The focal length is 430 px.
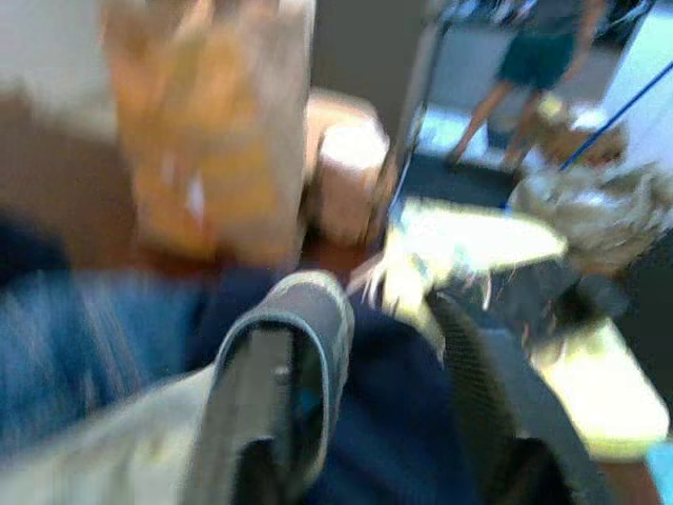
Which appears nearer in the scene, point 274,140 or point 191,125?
point 191,125

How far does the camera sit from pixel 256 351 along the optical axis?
0.07 meters

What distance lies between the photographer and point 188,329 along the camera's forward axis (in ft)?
0.73

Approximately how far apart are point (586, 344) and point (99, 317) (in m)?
0.41

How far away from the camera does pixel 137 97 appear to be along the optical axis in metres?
0.32

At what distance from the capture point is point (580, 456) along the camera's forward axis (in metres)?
0.06

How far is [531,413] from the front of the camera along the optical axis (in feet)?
0.22

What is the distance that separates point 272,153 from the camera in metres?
0.42

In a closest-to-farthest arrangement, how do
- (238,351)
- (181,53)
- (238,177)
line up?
(238,351) < (181,53) < (238,177)

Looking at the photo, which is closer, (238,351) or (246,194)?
(238,351)

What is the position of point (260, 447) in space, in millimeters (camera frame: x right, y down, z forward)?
(-11, 29, 61)

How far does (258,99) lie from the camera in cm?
38.9

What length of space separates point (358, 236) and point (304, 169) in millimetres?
109

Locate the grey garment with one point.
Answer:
(321, 317)

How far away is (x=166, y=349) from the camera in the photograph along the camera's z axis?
0.21m

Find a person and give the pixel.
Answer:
(536, 63)

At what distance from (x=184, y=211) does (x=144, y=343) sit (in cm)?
21.2

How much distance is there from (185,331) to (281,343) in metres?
0.17

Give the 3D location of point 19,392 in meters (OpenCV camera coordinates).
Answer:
(-0.129, 0.059, 0.173)
